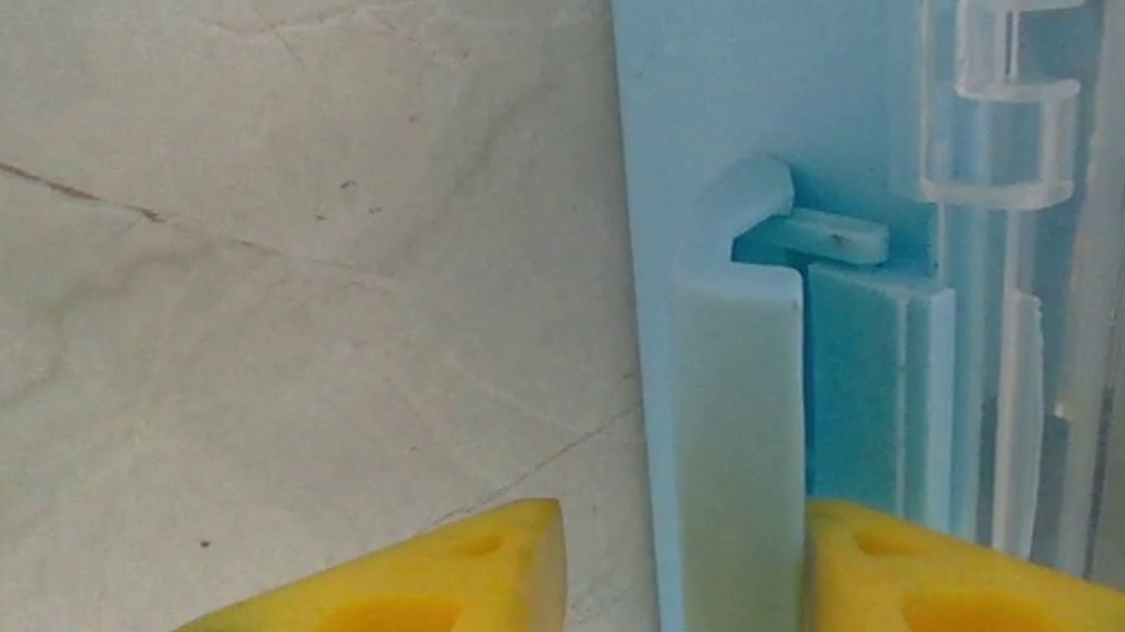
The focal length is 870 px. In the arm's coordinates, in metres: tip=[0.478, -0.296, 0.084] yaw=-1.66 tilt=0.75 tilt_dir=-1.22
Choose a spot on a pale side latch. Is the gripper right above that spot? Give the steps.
Pale side latch: pixel (740, 505)
Spot straight below the gripper: (679, 545)
Error right in the image ≈ -0.003 m
Error up in the image ≈ 0.011 m
Image right, in the arm's axes = (cos(yaw), sin(yaw)) = (cos(-1.66), sin(-1.66)) = (-0.089, -0.996)
Image up, in the arm's axes = (-sin(yaw), cos(yaw)) = (0.996, -0.089)
Move = error right × image right + error up × image up = -0.003 × (-0.089, -0.996) + 0.011 × (0.996, -0.089) = (0.011, 0.002) m
Target = tip + move = (0.478, -0.296) + (0.011, 0.002) = (0.489, -0.294) m
Distance to move = √(0.011² + 0.002²) = 0.011 m
Lined up (within 0.02 m)? 0.011 < 0.02, so yes
